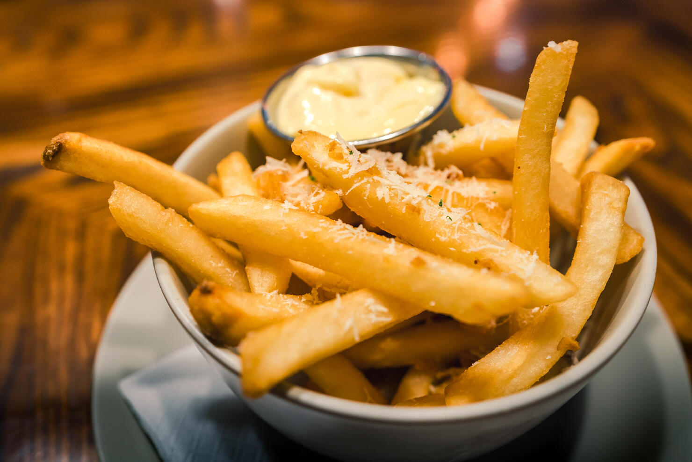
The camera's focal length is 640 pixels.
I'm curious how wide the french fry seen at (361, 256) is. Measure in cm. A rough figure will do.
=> approximately 1cm
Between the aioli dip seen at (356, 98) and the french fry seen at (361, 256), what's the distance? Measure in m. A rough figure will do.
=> approximately 0.09m
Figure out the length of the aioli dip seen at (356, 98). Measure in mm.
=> approximately 57mm
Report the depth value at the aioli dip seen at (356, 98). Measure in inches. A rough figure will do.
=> approximately 9in
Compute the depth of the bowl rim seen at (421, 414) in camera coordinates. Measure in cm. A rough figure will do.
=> approximately 13cm
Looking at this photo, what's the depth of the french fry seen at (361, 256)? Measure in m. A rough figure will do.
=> approximately 0.14m
